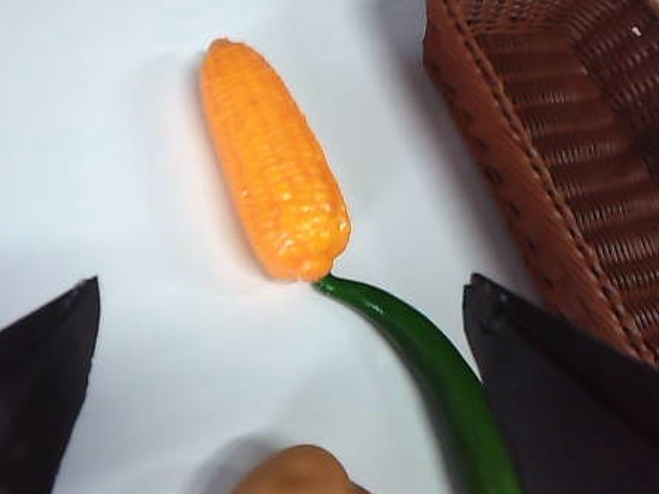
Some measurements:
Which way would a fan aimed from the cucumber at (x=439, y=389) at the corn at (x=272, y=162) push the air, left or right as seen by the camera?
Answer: Left
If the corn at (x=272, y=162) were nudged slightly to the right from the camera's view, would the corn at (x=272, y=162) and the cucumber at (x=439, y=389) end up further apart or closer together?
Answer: Closer together
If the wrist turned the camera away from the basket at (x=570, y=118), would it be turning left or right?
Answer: Left
